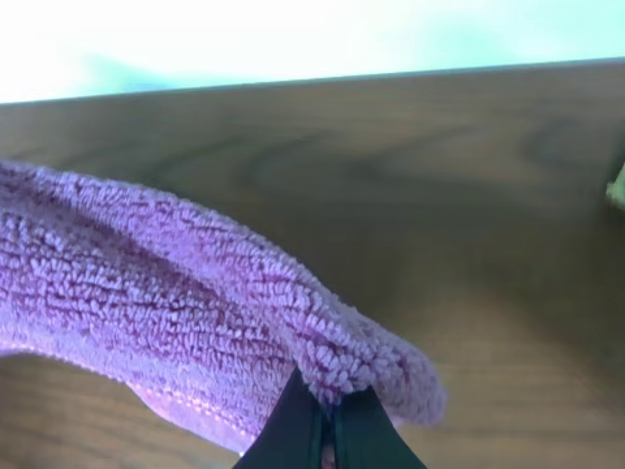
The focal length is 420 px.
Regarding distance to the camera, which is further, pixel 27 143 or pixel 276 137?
pixel 27 143

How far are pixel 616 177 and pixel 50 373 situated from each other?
46.4 cm

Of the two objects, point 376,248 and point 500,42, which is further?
point 500,42

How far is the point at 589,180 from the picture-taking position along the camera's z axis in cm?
31.6

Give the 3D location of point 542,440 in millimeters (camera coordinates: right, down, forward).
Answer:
(140, 126, 252)

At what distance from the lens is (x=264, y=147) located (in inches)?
15.40

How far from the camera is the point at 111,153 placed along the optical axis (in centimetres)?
42.5

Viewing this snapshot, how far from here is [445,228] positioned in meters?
0.322

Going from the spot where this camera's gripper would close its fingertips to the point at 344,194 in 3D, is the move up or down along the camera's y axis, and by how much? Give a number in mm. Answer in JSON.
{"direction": "up", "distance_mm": 68}

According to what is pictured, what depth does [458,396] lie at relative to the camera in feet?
0.892

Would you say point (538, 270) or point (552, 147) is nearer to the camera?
point (538, 270)

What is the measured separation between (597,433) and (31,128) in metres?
0.575

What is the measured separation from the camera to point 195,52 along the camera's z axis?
417mm

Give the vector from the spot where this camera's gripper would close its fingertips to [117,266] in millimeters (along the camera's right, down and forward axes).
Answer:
(-64, -24, 42)

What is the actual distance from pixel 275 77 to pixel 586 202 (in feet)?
0.987

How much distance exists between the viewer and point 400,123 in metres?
0.374

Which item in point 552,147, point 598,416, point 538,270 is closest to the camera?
point 598,416

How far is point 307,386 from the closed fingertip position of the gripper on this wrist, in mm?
21

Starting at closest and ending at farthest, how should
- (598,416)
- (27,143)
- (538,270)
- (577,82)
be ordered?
(598,416)
(538,270)
(577,82)
(27,143)

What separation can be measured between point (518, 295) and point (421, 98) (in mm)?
195

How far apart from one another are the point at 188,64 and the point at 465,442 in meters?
0.410

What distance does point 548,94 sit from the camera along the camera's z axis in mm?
358

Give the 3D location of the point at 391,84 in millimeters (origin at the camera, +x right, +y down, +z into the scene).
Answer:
(75, -142, 396)

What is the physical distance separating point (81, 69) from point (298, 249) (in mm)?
319

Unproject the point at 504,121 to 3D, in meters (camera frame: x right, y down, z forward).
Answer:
(0.164, -0.096, 0.354)

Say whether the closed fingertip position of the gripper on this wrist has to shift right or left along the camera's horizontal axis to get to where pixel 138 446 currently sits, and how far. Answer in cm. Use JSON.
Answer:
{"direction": "left", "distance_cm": 12.4}

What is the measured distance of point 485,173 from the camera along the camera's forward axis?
336mm
